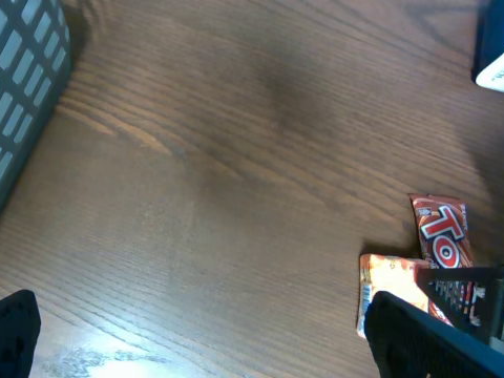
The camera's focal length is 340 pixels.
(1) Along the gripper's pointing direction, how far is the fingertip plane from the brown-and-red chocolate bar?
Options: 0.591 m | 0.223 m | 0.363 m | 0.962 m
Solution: 0.223 m
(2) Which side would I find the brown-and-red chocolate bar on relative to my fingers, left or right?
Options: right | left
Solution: right
